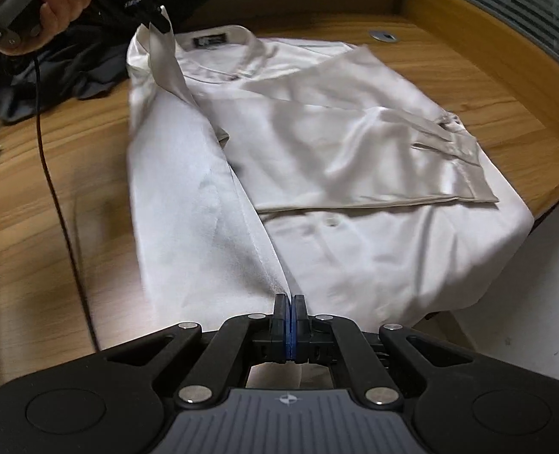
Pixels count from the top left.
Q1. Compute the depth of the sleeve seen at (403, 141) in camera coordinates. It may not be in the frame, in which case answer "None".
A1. The depth is 30.6 cm.

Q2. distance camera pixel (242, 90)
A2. 34.5 cm.

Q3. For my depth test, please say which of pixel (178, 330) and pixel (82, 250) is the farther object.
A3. That would be pixel (82, 250).

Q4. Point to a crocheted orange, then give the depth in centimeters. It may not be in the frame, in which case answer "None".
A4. None

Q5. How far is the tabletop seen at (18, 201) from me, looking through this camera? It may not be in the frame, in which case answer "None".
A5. It's roughly 25.3 cm from the lens.

